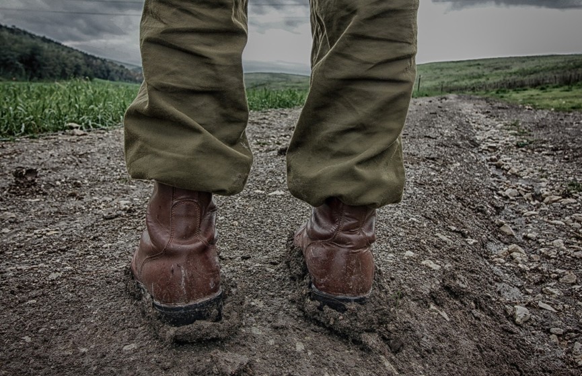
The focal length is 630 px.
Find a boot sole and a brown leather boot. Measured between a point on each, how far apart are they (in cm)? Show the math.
Boot sole: pixel (187, 310), depth ≈ 64.5 cm
Brown leather boot: pixel (179, 255), depth ≈ 64.3 cm
Difference in the image plane ≈ 5.7 cm
Depth difference = 64.5 - 64.3 = 0.2 cm
Total distance = sqrt(difference in the image plane^2 + depth difference^2) = sqrt(5.7^2 + 0.2^2) = 5.7 cm
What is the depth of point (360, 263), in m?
0.686
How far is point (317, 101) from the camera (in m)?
0.665
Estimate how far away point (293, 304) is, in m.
0.723
